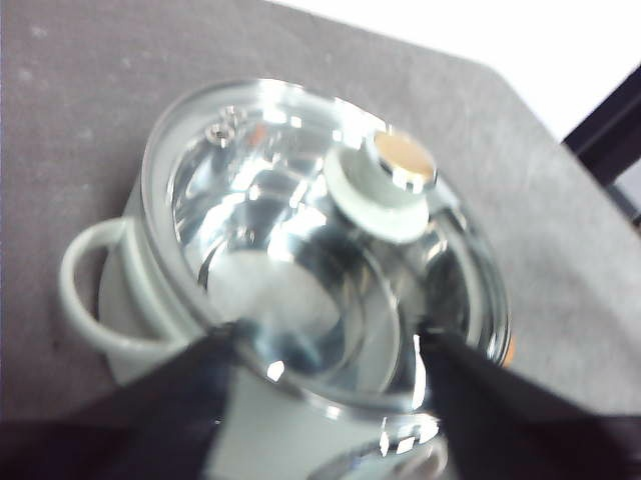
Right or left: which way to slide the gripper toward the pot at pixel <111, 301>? left
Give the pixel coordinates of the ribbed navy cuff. ribbed navy cuff not visible
